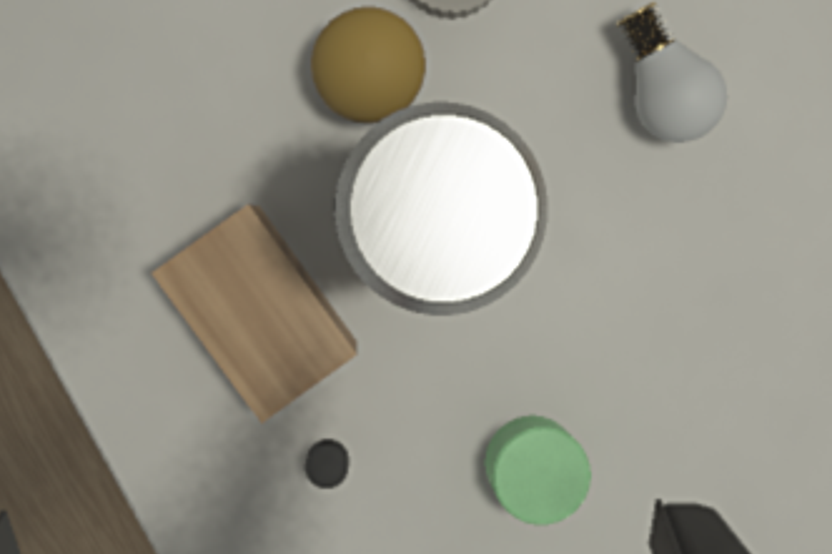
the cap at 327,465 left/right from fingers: Left 0.7 inches.
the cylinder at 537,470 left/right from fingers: Right 2.5 inches.
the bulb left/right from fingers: Right 4.4 inches.
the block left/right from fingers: Left 1.6 inches.
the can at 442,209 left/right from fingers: Right 0.8 inches.
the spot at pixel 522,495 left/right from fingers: Right 2.2 inches.
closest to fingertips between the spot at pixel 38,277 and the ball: The ball.
